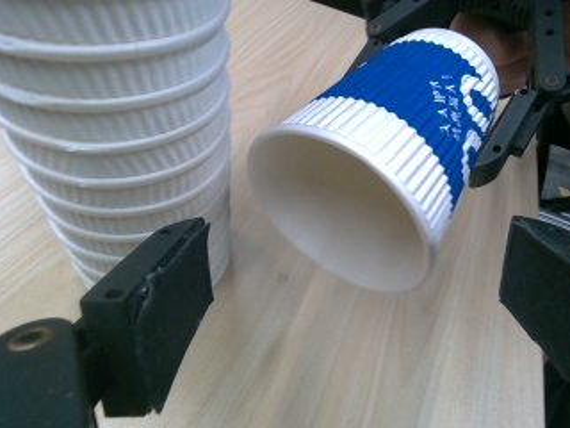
Q: Please tell me the depth of the spot at column 385, row 343 as seen from the camera. Answer in millimeters.
A: 202 millimetres
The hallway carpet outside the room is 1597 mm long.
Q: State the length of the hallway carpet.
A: The hallway carpet is 1597 mm long.
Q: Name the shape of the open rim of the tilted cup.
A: The open rim is round, appearing as an oval because the cup is tilted.
Q: Is the separation between the spot at column 494, row 353 and the camera under 400 millimetres?
A: Yes
Q: is the held cup near column 387, row 152 closer than 200 millimetres to the camera
A: Yes
Q: Range to the spot at column 47, row 223? Answer in millimeters.
A: 230 millimetres
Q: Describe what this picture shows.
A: A black gripper holds a tilted blue and white ribbed cup beside a stack of white cups on a wood-grain surface, with the dark jaws of another gripper in the foreground.
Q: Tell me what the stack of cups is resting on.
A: The stack of cups is resting on a light wood-grain surface.
